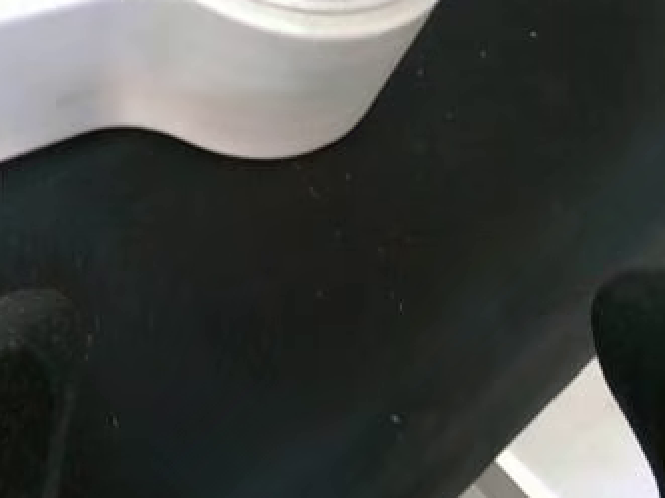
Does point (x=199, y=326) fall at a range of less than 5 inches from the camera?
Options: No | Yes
No
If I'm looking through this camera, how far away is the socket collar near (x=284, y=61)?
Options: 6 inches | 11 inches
6 inches
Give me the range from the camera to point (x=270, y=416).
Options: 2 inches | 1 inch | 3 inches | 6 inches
6 inches
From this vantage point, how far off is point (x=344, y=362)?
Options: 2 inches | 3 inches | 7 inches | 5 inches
7 inches
